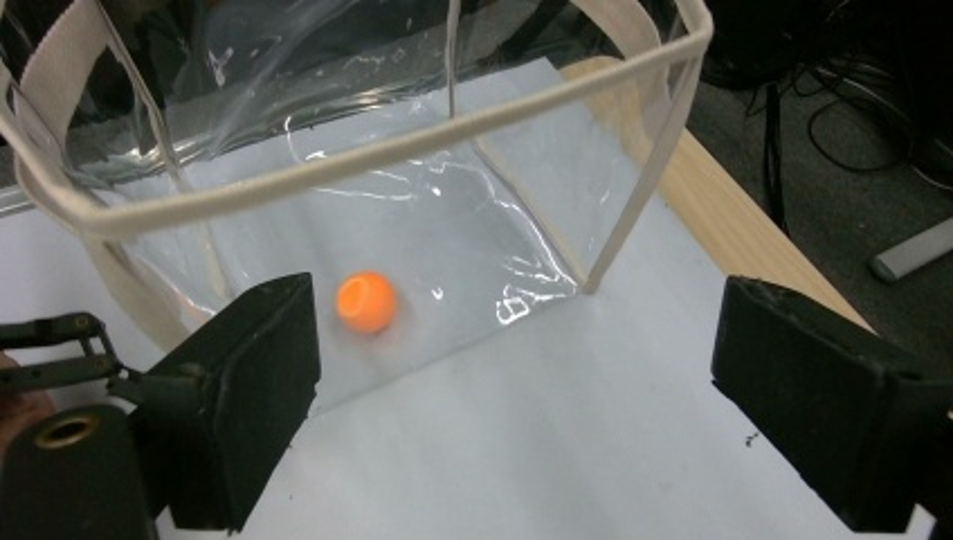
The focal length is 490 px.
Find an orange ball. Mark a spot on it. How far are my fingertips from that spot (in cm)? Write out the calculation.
Where the fingertips would meet: at (514, 298), depth: about 11.2 cm
Orange ball: at (365, 291), depth: about 31.6 cm
Ahead = object depth - fingertip depth = 31.6 - 11.2 = 20.4 cm
Right of the fingertips: about -8.0 cm
Down from the fingertips: about 0.8 cm
Distance = sqrt(ahead^2 + right^2 + down^2) = sqrt(20.4^2 + (-8.0)^2 + 0.8^2) = 21.9 cm
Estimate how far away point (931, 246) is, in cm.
118.9
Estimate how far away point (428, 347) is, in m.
0.342
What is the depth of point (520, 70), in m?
0.483
